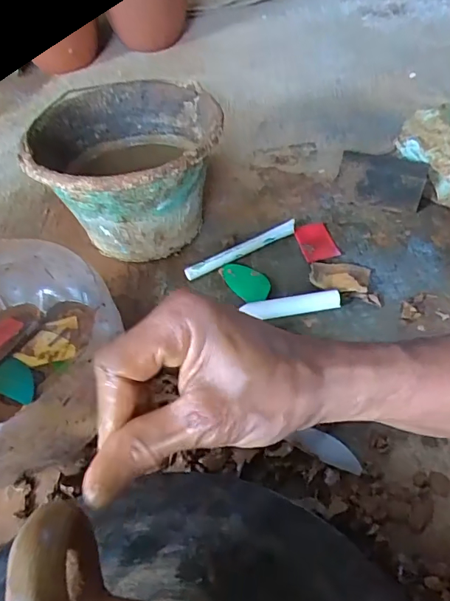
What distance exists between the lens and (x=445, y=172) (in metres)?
0.645

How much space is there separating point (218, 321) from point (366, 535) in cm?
27.2

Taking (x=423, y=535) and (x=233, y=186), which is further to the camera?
(x=233, y=186)

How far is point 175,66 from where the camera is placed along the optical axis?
1.228 metres

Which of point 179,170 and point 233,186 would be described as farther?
point 233,186

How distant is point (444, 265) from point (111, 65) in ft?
3.115

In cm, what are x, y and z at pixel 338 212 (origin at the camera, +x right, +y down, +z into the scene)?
(16.4, -12.8, 68.2)

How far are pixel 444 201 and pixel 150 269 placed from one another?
0.408 meters

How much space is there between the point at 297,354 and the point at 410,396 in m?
0.062

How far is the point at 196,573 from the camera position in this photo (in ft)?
1.025

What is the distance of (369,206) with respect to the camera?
2.195ft

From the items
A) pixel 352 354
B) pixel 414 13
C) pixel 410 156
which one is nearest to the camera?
pixel 352 354

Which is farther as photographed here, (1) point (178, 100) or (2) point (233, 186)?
(2) point (233, 186)

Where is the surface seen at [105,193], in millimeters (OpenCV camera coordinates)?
(-137, -121, 537)

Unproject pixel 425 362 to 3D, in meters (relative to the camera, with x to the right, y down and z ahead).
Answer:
(0.103, 0.032, 0.243)

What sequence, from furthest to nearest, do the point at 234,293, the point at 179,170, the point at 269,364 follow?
the point at 234,293
the point at 179,170
the point at 269,364

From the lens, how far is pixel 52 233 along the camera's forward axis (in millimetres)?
750

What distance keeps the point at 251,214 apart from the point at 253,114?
0.879 ft

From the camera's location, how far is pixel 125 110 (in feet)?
2.278

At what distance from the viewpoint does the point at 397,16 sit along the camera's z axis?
1.280 meters

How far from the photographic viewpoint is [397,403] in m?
0.244

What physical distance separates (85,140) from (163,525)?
556 millimetres

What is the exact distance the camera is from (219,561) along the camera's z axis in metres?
0.316
